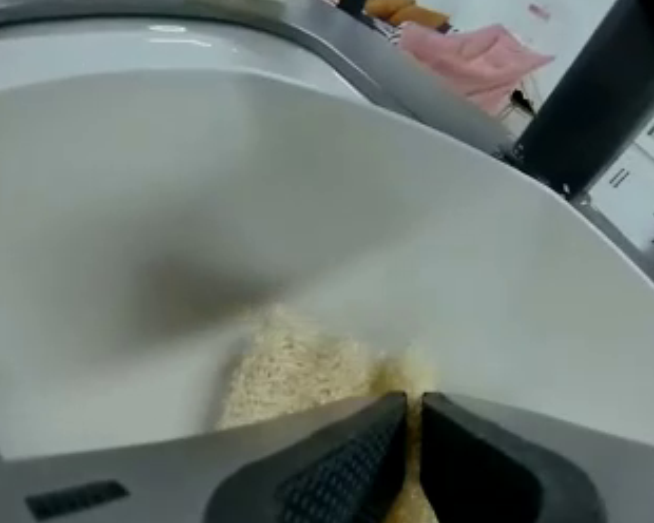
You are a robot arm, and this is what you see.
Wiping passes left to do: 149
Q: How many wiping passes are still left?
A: There are 149 wiping passes left.
Q: For this image, is the surface at column 652, row 161 less than 610 mm away from the camera? True or false?
A: False.
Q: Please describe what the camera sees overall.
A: A gripper with dark fingers holds a pale yellow, textured item against a smooth white curved surface. A blurry shadow falls on the white surface to the left. Beyond its edge are a black post, a piece of pink fabric and some orange-brown items.
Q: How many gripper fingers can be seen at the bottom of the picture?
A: Two fingers
Q: Can you tell how far the spot located at column 290, row 357 is from the camera in mm? Tell me briefly.
A: About 132 mm from the camera.
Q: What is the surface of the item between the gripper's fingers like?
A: It has a rough, fuzzy-looking texture.
